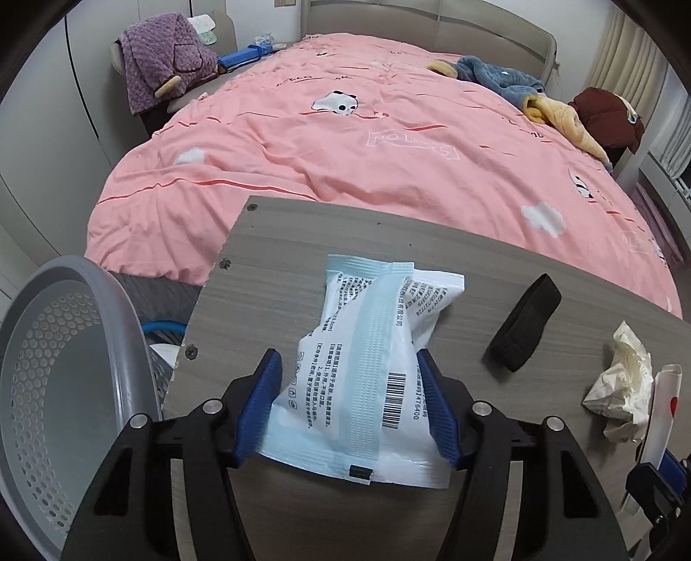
Input: How much distance separates the camera from the point at (275,380)? Measure in millimeters.
Output: 101 mm
Input: 60 mm — is the plastic packet closer than that to the camera? True or false?
Output: false
Input: The point at (133,357) to the point at (385,353), how far? Measure in millimeters.
Output: 125 mm
Input: Give the pixel coordinates of the desk.
Output: (276,259)
